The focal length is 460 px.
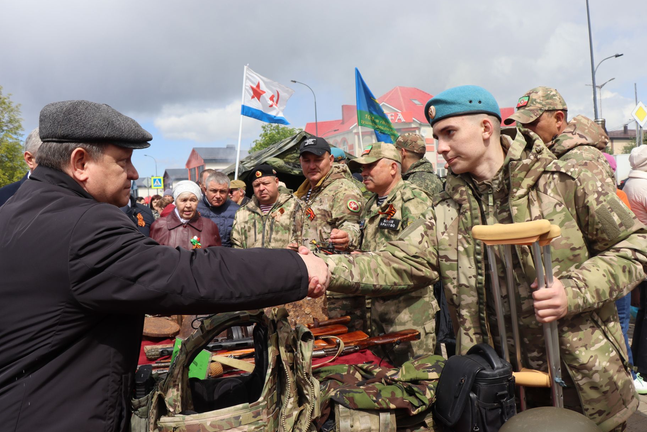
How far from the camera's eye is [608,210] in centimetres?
196

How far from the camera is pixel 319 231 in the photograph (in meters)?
5.10

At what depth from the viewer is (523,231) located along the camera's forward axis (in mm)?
1678

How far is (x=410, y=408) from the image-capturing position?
1936 millimetres

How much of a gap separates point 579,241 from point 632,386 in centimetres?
70

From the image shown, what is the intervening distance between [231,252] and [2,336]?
0.74 m

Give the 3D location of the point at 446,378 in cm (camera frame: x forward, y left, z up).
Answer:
(189, -50, -67)

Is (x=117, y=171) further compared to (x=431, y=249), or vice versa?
(x=431, y=249)

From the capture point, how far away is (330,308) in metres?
3.96

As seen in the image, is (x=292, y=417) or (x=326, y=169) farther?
(x=326, y=169)

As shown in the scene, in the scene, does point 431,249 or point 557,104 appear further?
point 557,104

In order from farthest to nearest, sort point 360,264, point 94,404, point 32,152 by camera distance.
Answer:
point 32,152
point 360,264
point 94,404

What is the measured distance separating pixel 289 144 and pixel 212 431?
9.04 meters

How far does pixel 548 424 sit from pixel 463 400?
308 millimetres

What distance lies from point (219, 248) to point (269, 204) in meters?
4.05

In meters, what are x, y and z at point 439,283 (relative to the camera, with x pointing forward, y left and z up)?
(5.49, -1.38, -0.80)

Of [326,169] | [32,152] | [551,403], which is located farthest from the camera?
[326,169]

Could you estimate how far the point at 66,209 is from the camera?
1.48m

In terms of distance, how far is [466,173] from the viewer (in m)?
2.31

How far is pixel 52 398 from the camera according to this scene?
55.1 inches

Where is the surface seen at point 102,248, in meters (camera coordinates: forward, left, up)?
(1.41, 0.67, -0.10)

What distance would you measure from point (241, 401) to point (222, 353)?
101 cm

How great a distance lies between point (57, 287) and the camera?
1.41 metres
